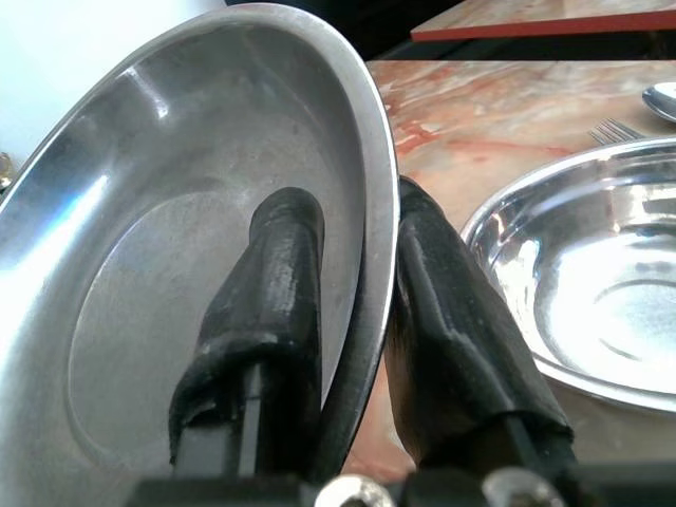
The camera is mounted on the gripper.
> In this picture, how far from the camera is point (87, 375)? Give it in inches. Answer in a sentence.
Point (87, 375) lies at roughly 6.1 inches from the camera.
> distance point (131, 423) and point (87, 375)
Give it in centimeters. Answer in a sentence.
The actual distance between point (131, 423) and point (87, 375) is close to 3.6 centimeters.
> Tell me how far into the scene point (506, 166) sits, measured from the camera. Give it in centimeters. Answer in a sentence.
Measured from the camera, point (506, 166) is 31.9 centimeters away.
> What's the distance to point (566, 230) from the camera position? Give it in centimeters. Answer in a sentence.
Point (566, 230) has a depth from the camera of 19.5 centimeters.
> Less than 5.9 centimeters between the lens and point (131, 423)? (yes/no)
no
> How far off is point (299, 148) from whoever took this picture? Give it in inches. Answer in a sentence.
Looking through the camera, point (299, 148) is about 5.1 inches away.
